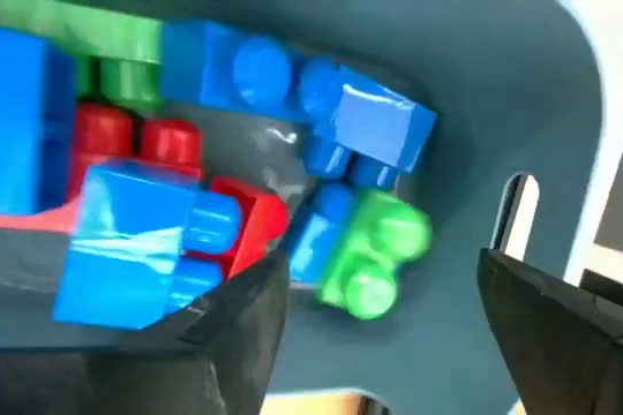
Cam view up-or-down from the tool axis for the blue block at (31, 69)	Up.
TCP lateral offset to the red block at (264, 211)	Left by 55 millimetres.
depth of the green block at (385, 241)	184 millimetres.
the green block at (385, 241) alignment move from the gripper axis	Right by 3 millimetres and down by 26 millimetres.
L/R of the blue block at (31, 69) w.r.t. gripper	Left.
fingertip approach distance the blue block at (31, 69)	38 millimetres.
